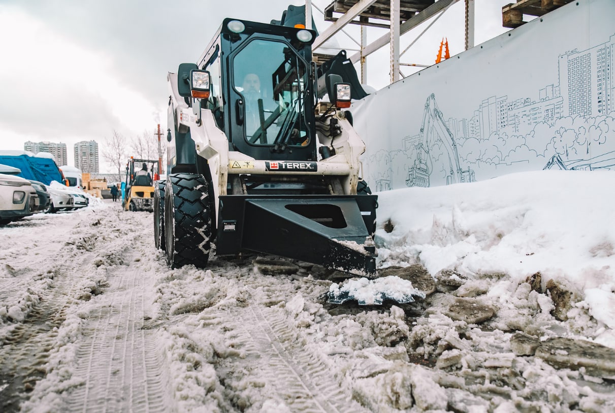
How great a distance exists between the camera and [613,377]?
196 cm

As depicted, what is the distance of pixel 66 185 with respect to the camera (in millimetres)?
22297

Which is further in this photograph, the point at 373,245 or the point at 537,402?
the point at 373,245

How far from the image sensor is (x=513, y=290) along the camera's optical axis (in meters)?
3.24

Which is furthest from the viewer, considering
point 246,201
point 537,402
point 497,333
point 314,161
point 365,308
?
point 314,161

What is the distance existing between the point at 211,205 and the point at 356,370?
2919 mm

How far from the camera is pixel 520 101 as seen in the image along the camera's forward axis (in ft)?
16.3

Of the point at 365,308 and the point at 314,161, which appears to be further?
the point at 314,161

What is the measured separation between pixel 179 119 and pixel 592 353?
5.27m

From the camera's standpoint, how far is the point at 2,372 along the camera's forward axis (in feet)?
7.06

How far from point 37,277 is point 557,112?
5.93m

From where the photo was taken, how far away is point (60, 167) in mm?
26516

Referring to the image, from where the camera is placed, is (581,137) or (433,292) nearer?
(433,292)

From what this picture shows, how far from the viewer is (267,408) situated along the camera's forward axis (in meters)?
1.81

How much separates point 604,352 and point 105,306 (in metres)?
3.45

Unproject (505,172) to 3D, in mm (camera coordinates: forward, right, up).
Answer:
(5191, 2561, 433)

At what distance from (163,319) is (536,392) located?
2442mm

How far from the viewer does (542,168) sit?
470 cm

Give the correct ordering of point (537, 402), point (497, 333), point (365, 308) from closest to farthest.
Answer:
point (537, 402), point (497, 333), point (365, 308)

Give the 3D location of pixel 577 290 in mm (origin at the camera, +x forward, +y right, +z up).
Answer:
(2850, 1918, -598)

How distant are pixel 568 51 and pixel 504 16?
107cm

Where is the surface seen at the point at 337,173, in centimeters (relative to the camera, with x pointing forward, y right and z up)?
(466, 35, 38)

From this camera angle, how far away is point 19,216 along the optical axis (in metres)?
9.88
